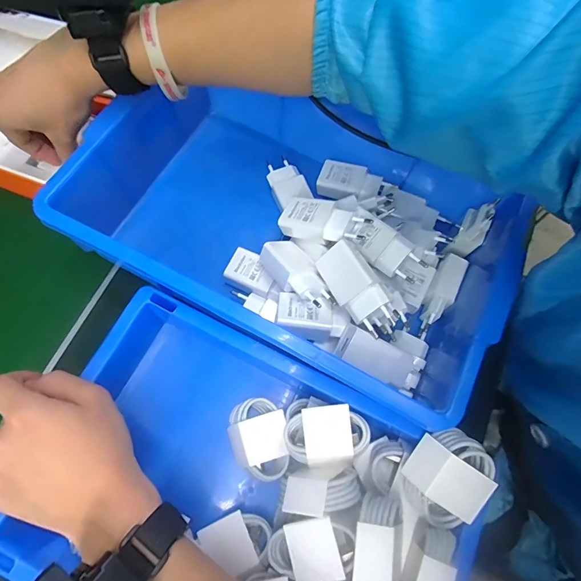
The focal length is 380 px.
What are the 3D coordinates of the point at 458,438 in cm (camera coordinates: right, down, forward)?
(12.0, 10.6, 27.5)

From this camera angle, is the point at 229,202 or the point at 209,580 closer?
the point at 209,580

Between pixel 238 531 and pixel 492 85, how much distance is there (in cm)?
33.6

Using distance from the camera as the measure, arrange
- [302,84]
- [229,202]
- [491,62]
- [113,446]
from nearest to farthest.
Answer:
[491,62]
[113,446]
[302,84]
[229,202]

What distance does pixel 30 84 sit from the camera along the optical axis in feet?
1.025

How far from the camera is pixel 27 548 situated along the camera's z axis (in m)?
0.258

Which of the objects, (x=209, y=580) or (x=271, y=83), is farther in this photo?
(x=271, y=83)

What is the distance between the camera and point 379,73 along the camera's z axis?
0.248 m

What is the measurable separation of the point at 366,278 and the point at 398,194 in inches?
5.83

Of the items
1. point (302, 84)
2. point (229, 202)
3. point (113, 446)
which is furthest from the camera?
point (229, 202)

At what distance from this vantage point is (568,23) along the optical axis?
169mm

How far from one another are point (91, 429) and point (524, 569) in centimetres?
52.0

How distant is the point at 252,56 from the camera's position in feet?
0.970

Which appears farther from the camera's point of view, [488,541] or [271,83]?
[488,541]

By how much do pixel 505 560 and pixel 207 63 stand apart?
2.045 ft

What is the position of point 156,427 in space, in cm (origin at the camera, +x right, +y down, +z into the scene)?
(-11.6, 11.9, 33.4)

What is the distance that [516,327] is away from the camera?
31.9cm

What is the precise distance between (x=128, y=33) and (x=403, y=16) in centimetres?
20.0

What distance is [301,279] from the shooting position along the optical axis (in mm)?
332

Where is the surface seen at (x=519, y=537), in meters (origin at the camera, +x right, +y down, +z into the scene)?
(0.267, 0.289, 0.449)

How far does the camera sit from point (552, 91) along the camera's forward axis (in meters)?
0.186

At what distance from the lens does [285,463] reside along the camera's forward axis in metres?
0.310

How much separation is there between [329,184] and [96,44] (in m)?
0.232
